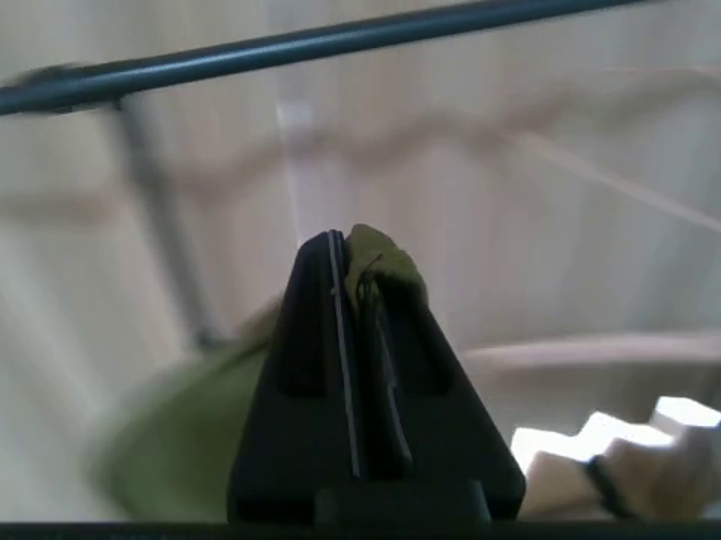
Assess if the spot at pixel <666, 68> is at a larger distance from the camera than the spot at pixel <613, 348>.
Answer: no
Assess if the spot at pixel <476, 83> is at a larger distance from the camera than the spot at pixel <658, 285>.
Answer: no
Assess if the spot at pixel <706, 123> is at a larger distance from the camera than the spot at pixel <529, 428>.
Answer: no
